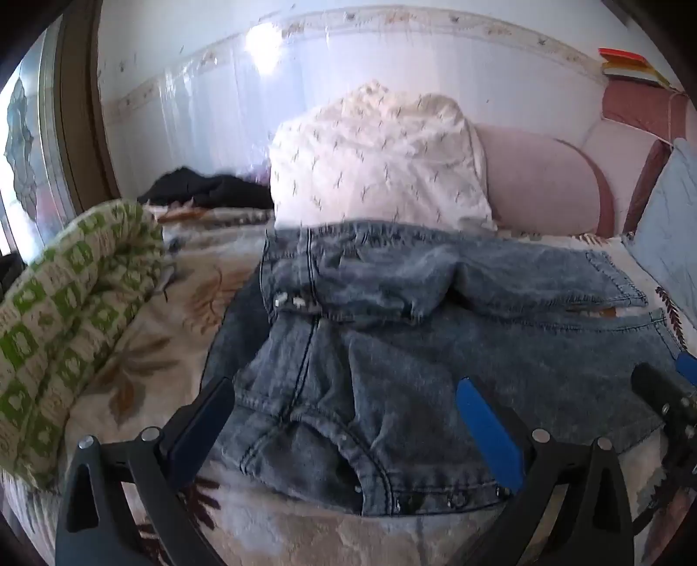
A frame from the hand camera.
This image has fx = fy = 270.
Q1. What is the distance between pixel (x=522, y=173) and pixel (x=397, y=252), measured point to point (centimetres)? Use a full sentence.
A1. Pixel (x=397, y=252) lies at a distance from pixel (x=522, y=173) of about 36.0 centimetres.

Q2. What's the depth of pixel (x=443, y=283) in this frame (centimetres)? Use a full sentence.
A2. From the viewpoint of this photo, pixel (x=443, y=283) is 23.2 centimetres away.

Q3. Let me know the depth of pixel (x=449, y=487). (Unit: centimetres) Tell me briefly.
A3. The z-distance from the camera to pixel (x=449, y=487) is 11.8 centimetres.

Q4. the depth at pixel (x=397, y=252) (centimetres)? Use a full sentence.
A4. Relative to the camera, pixel (x=397, y=252) sits at a depth of 33.8 centimetres.

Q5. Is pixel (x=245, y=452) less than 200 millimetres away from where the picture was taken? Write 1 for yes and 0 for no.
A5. 1

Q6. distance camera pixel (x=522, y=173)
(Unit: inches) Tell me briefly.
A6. The distance from the camera to pixel (x=522, y=173) is 16.1 inches.

